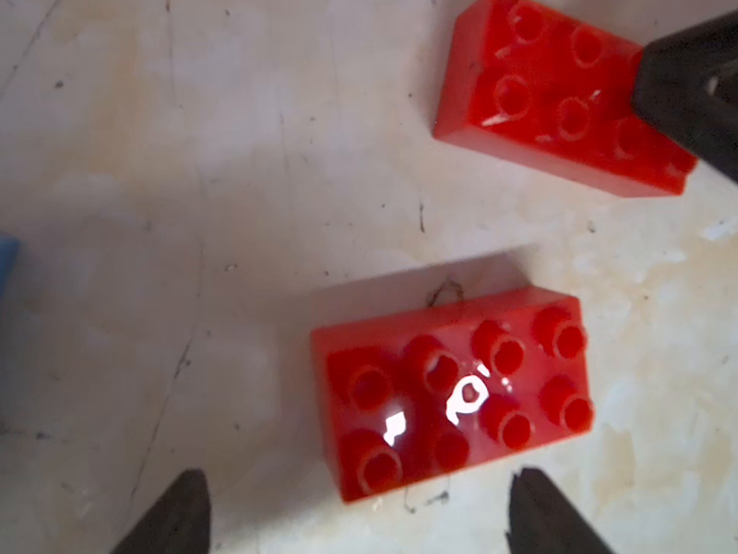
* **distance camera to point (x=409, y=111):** 12.2 cm
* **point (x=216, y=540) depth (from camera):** 12.1 cm
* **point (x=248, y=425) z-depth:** 12.0 cm
